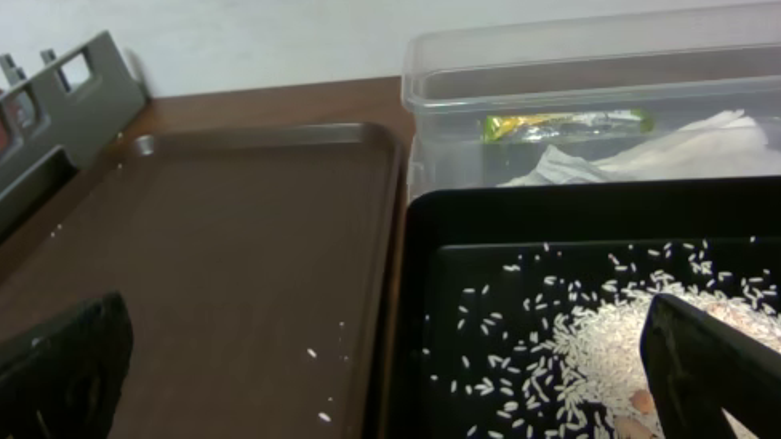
Test item: indicate whether the tray at pixel [780, 223] is located left or right of the gripper.
a) right
b) left
Answer: a) right
What's the z-distance of the tray at pixel [780, 223] from the camera?
a) 6 in
b) 27 in
c) 56 in
d) 13 in
Answer: d) 13 in
